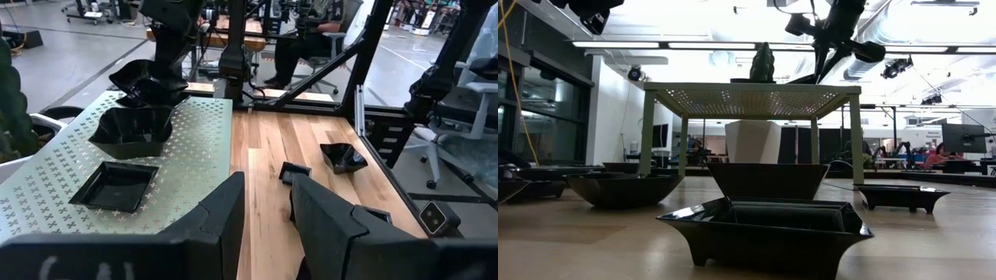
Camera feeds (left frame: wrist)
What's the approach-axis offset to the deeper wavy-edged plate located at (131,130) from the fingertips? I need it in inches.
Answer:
9.0
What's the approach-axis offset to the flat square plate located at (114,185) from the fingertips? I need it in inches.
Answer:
5.2
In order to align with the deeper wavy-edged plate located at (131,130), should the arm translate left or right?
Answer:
left
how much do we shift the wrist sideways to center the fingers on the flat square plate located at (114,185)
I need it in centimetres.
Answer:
left: 15.1
